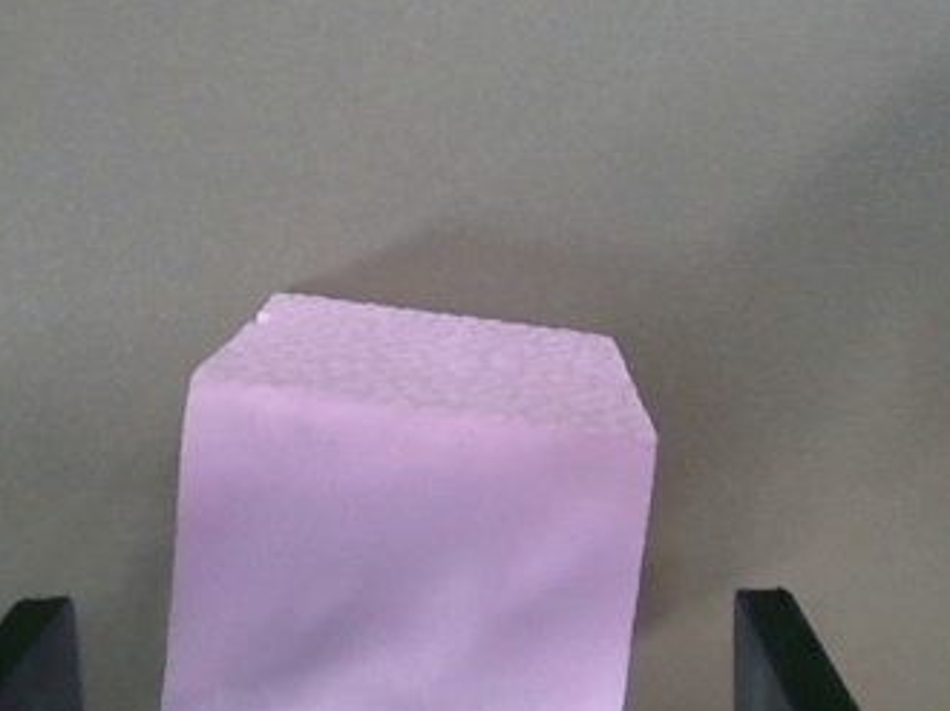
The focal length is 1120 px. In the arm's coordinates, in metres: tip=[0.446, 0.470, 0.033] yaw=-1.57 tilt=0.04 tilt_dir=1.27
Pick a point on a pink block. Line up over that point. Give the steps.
Pink block: pixel (415, 487)
Going straight down, the gripper lands at: (411, 608)
Offset right in the picture ~ 0.004 m
Offset up in the picture ~ 0.027 m
Picture right, in the arm's axes = (cos(yaw), sin(yaw)) = (cos(-1.57), sin(-1.57)) = (0.001, -1.000)
Picture up, in the arm's axes = (-sin(yaw), cos(yaw)) = (1.000, 0.001)
Move = offset right * picture right + offset up * picture up = 0.004 * (0.001, -1.000) + 0.027 * (1.000, 0.001) = (0.027, -0.004) m
New position = tip + move = (0.446, 0.470) + (0.027, -0.004) = (0.473, 0.466) m
Distance to move = sqrt(0.027**2 + (-0.004)**2) = 0.027 m
Already lined up (within 0.02 m)? 0.027 >= 0.02, so no
